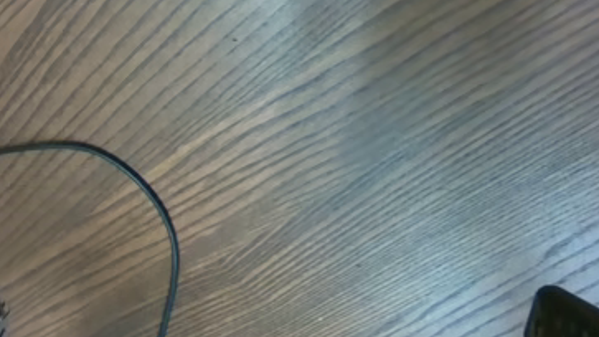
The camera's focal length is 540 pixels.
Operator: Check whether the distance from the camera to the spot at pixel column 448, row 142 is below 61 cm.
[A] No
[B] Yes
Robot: B
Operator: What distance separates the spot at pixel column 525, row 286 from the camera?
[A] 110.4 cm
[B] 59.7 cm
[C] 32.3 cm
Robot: C
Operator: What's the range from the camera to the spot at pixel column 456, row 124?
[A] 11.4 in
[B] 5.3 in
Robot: A
